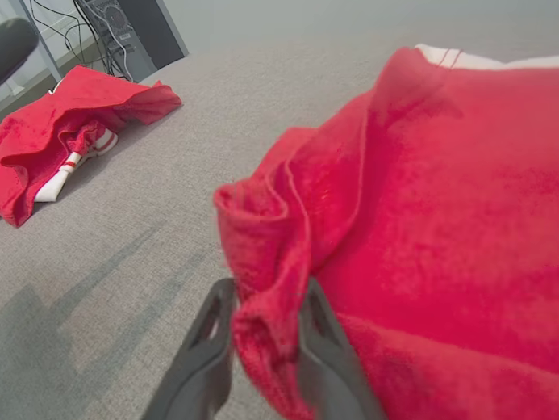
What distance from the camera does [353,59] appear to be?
1.041 ft

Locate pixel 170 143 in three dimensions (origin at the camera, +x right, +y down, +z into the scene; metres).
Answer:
(-0.086, -0.051, 0.314)

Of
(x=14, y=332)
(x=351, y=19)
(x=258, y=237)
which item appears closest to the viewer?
(x=258, y=237)

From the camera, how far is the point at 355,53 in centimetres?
32.8

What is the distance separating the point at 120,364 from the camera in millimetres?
171

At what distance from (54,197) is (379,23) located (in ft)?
1.81

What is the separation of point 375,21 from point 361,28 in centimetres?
2.8

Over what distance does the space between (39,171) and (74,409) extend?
226 millimetres

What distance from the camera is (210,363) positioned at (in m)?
0.07

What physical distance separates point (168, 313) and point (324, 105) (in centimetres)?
16.7

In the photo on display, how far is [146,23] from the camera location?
1.65m

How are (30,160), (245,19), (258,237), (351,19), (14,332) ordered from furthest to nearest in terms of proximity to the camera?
(245,19) → (351,19) → (30,160) → (14,332) → (258,237)

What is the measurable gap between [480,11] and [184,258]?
55.5 centimetres

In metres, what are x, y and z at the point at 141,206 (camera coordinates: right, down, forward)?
(-0.091, -0.002, 0.259)

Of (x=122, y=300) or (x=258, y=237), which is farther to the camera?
(x=122, y=300)

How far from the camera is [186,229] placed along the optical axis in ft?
0.72

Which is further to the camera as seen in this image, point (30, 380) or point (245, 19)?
point (245, 19)

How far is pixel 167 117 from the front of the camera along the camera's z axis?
36.1cm

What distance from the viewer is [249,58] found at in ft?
1.37

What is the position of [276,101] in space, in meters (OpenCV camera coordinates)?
(-0.003, -0.079, 0.303)

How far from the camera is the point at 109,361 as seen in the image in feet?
0.57

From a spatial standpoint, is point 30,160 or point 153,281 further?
point 30,160

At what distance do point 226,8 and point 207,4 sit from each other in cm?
5.0
